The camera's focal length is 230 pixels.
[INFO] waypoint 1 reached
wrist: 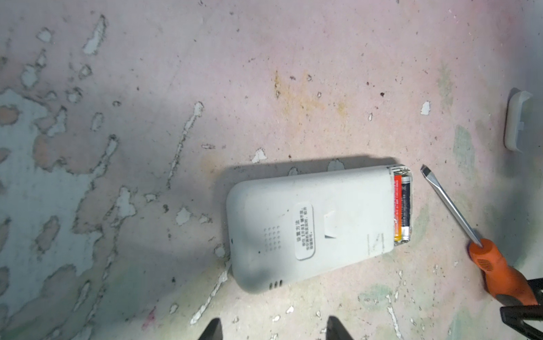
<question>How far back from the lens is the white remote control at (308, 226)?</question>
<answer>4.9 inches.</answer>
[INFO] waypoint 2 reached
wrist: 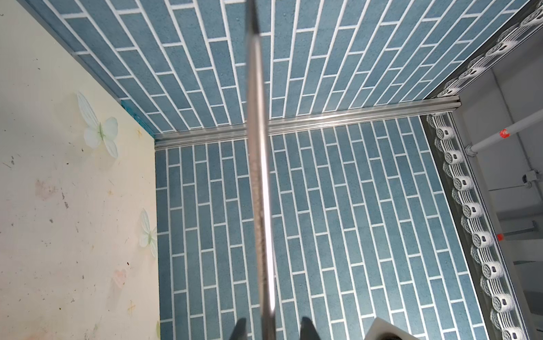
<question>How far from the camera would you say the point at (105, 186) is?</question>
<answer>16.3 inches.</answer>
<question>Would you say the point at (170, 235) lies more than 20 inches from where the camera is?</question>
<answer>Yes.</answer>
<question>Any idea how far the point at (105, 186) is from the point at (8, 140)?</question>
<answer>6.3 inches.</answer>
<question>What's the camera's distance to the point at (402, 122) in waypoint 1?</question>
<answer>6.9 inches.</answer>
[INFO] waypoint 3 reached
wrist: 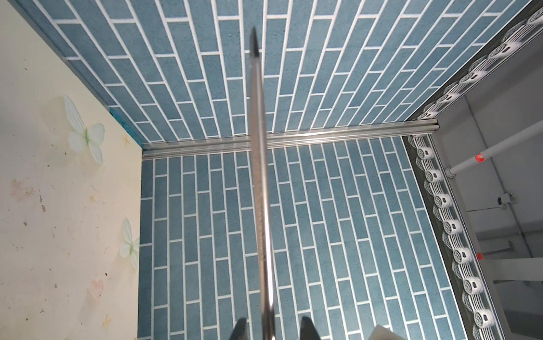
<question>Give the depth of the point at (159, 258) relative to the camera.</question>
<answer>24.0 inches.</answer>
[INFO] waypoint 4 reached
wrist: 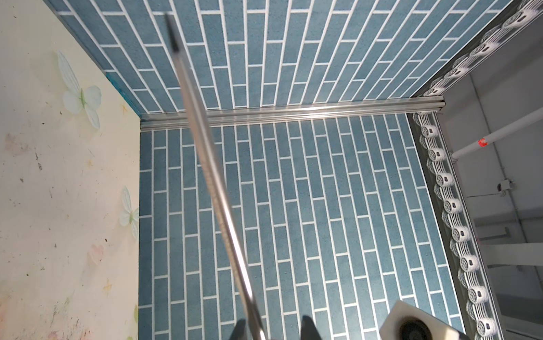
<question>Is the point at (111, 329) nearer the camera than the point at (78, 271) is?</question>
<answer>No.</answer>
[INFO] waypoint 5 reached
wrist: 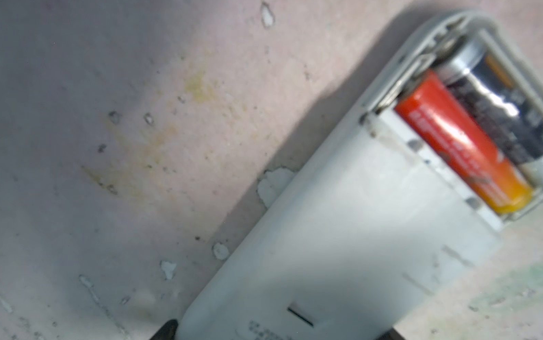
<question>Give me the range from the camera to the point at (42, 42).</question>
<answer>2.7 inches.</answer>
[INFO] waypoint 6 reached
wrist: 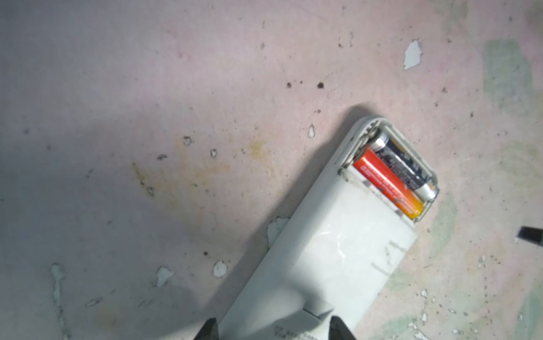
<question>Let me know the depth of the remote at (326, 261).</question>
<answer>3.7 inches.</answer>
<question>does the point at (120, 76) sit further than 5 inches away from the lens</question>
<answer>No.</answer>
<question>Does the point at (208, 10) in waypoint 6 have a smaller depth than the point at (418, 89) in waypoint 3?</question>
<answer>Yes.</answer>
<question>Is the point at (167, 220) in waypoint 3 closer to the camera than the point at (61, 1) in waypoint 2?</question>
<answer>No.</answer>
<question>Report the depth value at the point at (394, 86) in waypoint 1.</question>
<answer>6.8 inches.</answer>
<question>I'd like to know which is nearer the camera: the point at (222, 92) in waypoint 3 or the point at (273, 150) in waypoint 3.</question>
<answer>The point at (222, 92) in waypoint 3.</answer>
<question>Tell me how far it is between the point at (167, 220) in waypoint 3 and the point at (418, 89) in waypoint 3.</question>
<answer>30.0 inches.</answer>
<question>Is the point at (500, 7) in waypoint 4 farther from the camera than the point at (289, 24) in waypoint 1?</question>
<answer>Yes.</answer>
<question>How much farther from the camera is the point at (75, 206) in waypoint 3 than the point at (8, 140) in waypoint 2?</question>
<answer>3.9 inches.</answer>
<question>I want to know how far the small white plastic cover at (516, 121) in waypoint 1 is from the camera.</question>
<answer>9.4 inches.</answer>
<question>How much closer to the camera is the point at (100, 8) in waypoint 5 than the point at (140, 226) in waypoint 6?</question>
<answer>1.0 inches.</answer>
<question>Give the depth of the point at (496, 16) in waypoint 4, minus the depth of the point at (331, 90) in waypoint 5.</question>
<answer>17.4 inches.</answer>
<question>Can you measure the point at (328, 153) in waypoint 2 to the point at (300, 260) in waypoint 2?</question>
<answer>12.2 inches.</answer>
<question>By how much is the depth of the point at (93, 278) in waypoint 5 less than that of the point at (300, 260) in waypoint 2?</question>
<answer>20.8 inches.</answer>
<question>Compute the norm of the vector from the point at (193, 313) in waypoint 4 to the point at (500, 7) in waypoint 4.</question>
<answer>36.3 inches.</answer>
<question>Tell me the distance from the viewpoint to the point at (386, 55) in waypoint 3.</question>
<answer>20.1 inches.</answer>
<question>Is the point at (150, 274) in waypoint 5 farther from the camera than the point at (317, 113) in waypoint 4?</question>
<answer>No.</answer>
